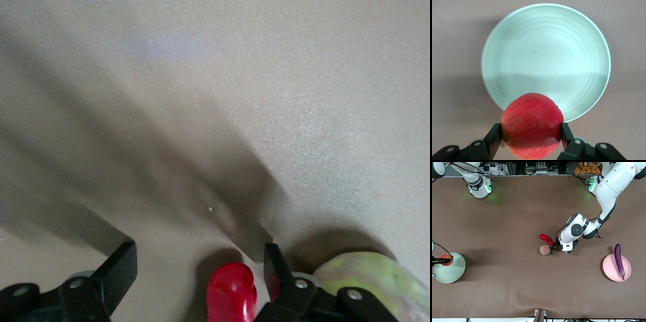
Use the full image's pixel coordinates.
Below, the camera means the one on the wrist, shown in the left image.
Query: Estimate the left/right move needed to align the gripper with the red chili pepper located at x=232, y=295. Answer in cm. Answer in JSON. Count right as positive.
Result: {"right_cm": 1.9}
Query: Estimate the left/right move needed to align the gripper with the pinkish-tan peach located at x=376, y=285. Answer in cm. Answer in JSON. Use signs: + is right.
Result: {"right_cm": 8.7}
